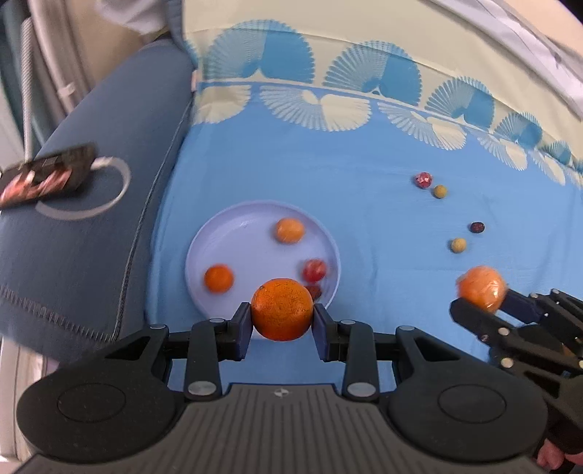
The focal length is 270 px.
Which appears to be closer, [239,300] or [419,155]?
[239,300]

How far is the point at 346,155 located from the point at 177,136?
335mm

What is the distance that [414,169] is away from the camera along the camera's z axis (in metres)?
0.500

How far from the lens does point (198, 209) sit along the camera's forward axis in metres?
0.406

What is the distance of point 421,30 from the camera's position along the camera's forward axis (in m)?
0.449

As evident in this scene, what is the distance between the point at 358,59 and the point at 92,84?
90.0cm

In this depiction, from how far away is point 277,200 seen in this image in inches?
17.06

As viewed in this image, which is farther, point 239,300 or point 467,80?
point 467,80

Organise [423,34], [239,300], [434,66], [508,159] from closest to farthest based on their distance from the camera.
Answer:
1. [239,300]
2. [423,34]
3. [434,66]
4. [508,159]

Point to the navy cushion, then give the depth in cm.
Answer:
(91, 237), 23.6 cm

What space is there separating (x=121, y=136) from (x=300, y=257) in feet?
1.002

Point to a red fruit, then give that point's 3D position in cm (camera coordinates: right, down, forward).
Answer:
(314, 269), at (3.9, 3.4, 34.4)

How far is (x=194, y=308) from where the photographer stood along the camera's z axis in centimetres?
32.1

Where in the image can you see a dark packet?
[47, 175]

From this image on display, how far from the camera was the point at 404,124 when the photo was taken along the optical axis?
1.911ft

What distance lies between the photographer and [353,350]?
0.267 feet

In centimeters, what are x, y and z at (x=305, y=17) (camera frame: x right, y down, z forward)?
(5.1, -51.4, 45.4)

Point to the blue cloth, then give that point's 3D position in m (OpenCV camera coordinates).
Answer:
(328, 175), at (0.080, -0.123, 0.473)

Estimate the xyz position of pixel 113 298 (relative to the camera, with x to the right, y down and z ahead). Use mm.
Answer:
(-190, 61, 255)

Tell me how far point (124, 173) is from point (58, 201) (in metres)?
0.084

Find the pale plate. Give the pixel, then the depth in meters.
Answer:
[204, 251], 0.359 meters

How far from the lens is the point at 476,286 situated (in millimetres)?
149

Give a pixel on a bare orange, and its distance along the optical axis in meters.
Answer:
[282,310], 0.133 meters
